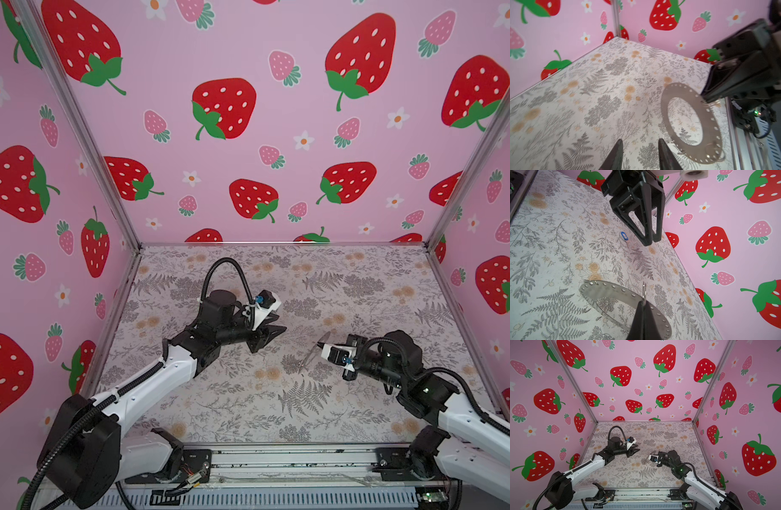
Q1. What depth does the camera see the point at (627,220) at?
(A) 0.156 m
(B) 0.250 m
A1. A

Q2. Order the point at (538,311) and the blue key at (624,236) by distance to the camera: which is closest?
(A) the blue key at (624,236)
(B) the point at (538,311)
A2. B

Q3. what's the real distance the point at (583,317) to the blue key at (624,236)
(A) 0.315 m
(B) 0.113 m
(C) 0.189 m
(D) 0.526 m
A3. A

Q4. what depth is the point at (699,303) at
(A) 1.090 m
(B) 0.499 m
(C) 2.381 m
(D) 5.202 m
A4. B

